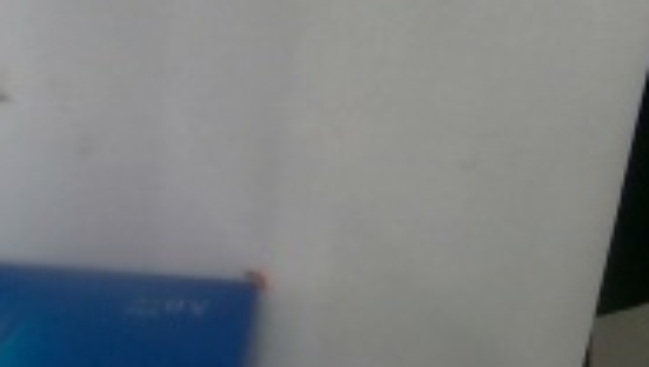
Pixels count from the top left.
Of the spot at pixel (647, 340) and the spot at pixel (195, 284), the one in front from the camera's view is the spot at pixel (195, 284).
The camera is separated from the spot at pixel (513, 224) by 13.1 inches.
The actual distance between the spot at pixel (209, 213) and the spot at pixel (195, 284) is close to 1.2 inches.
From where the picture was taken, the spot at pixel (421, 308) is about 13.6 inches away.
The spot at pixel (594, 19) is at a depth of 12.1 inches.
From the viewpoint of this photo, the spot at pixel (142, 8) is 11.8 inches away.
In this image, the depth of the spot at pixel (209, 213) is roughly 12.9 inches.
